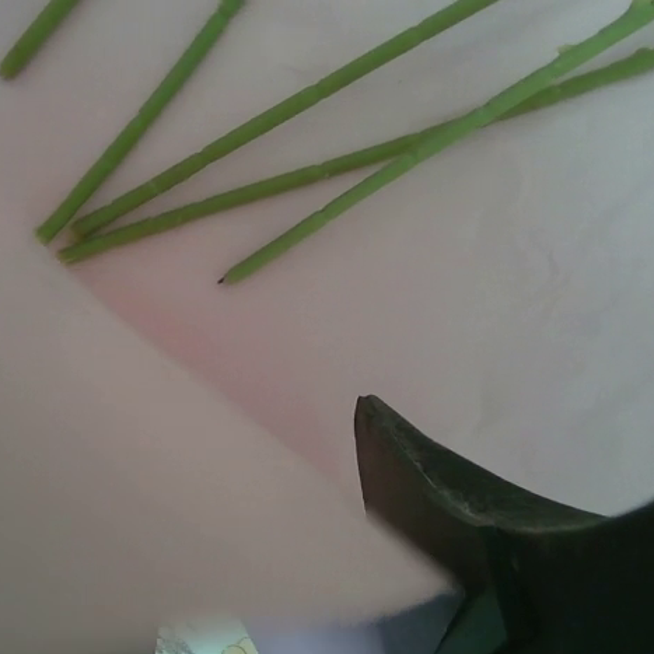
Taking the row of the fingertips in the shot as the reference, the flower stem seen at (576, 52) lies above it.
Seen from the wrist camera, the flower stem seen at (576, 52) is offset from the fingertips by 8.6 cm to the right.
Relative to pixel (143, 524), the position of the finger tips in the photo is higher.
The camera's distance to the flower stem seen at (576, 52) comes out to 15.3 cm.
